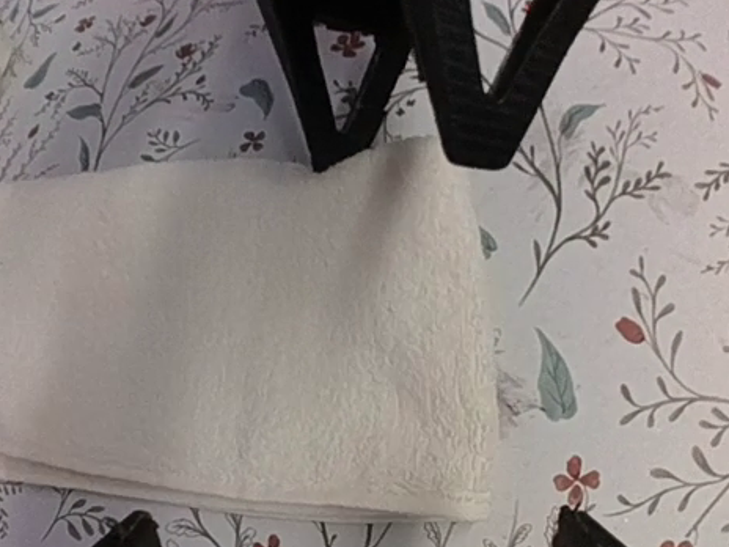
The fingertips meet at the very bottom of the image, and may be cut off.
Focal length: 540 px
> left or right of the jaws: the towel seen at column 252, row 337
left
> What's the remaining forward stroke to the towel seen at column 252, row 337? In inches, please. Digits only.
3.8
